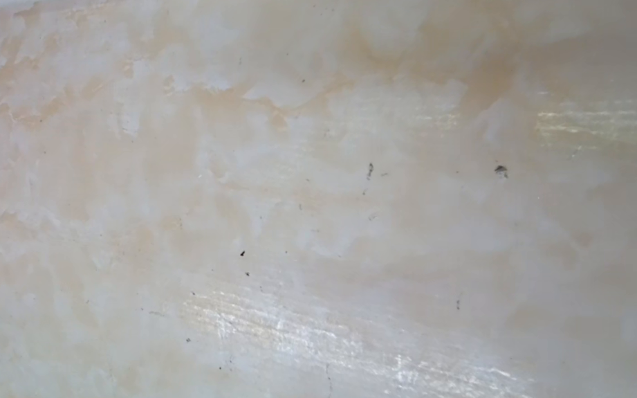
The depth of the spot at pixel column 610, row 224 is 19 centimetres.
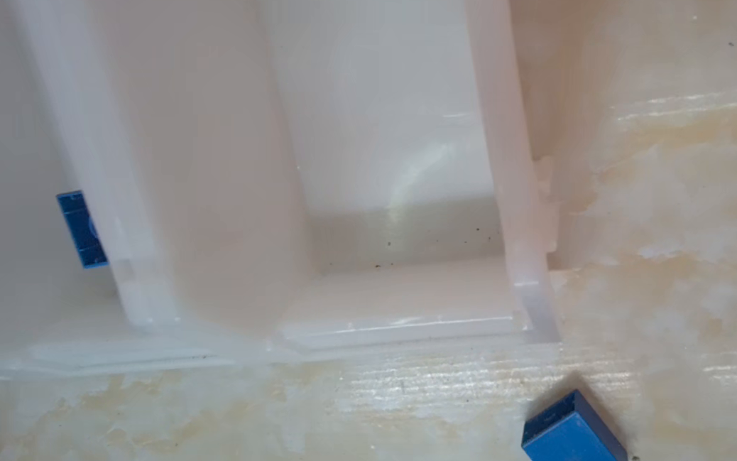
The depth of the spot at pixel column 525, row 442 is 20 centimetres.
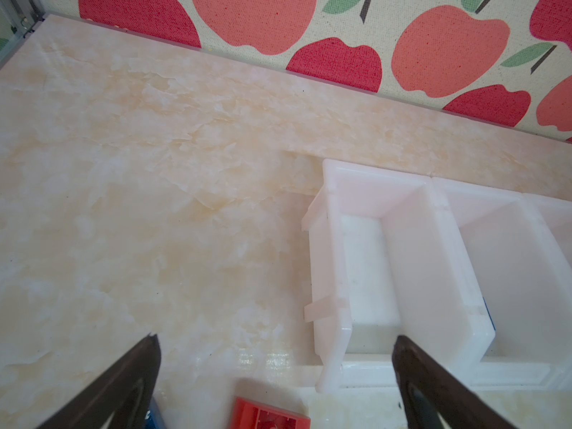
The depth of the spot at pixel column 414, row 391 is 8 centimetres.
